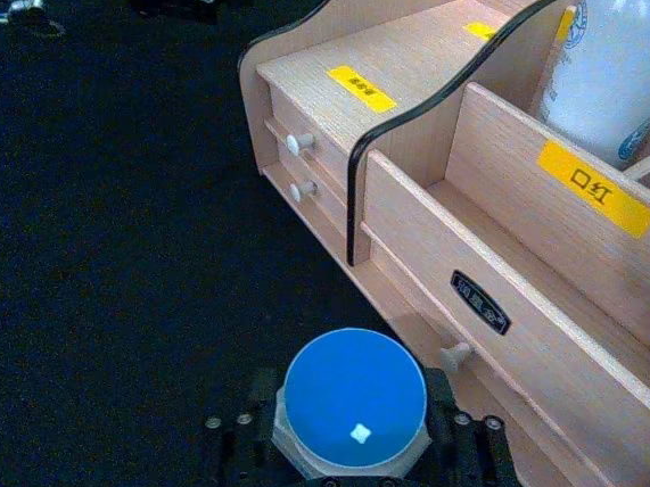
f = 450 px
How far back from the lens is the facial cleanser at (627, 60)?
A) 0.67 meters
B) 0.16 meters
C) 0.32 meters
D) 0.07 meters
B
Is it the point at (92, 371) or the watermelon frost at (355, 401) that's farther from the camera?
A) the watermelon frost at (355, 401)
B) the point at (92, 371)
B
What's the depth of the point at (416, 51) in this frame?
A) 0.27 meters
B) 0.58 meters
A
